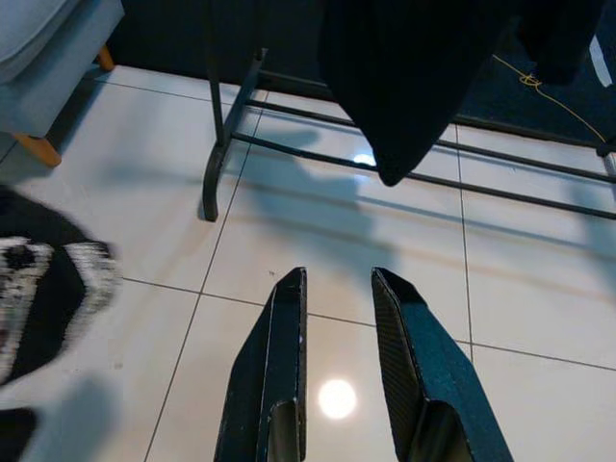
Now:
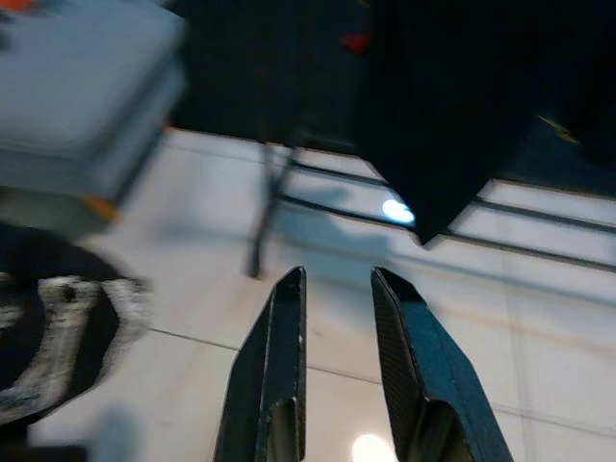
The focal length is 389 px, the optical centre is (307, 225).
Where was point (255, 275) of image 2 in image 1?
[211, 219]
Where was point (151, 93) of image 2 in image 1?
[83, 15]
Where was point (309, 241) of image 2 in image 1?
[267, 183]
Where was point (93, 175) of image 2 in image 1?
[19, 107]
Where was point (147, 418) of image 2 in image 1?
[99, 364]
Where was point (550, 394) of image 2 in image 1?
[498, 324]
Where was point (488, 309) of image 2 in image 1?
[444, 248]
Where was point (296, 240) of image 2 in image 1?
[253, 182]
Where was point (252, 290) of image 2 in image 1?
[206, 232]
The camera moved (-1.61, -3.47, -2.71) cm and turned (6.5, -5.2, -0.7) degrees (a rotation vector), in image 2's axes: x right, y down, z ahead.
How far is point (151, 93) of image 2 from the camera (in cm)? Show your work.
In image 1: (83, 15)
Lens distortion: small
Without the rotation = (83, 15) rotated by (-6.5, 5.2, 0.7) degrees = (140, 74)
Shift in y = 74 - 93 = -19 px
Pixels from centre = 74 - 225 = -151 px
Depth = (focal length * move down - pixels from centre * move ahead) / shift = (389 * (-3.47) - (-151) * (-2.71)) / (-19) = (-1349.83 - 409.21) / (-19) = -1759.04 / (-19) = 92.6 cm
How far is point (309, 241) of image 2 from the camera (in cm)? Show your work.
In image 1: (267, 183)
Lens distortion: small
Without the rotation = (267, 183) rotated by (-6.5, 5.2, 0.7) degrees = (303, 227)
Shift in y = 227 - 241 = -14 px
Pixels from centre = 227 - 225 = 2 px
Depth = (focal length * move down - pixels from centre * move ahead) / shift = (389 * (-3.47) - 2 * (-2.71)) / (-14) = (-1349.83 - (-5.42)) / (-14) = -1344.41 / (-14) = 96.0 cm
